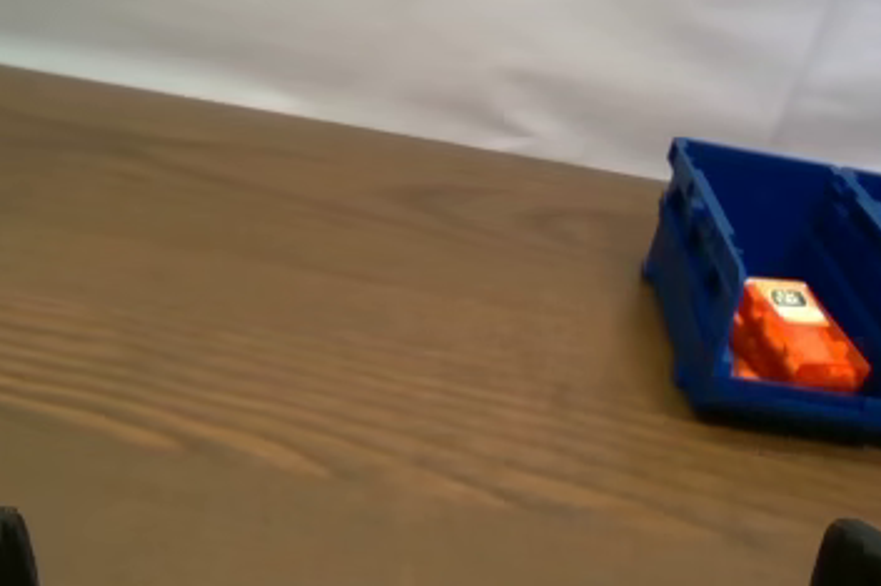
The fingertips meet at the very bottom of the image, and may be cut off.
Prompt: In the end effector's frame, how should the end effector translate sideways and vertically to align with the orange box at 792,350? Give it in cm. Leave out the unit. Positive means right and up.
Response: (16.1, -12.4)

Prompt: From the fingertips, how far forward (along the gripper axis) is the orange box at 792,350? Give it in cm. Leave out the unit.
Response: 25.4

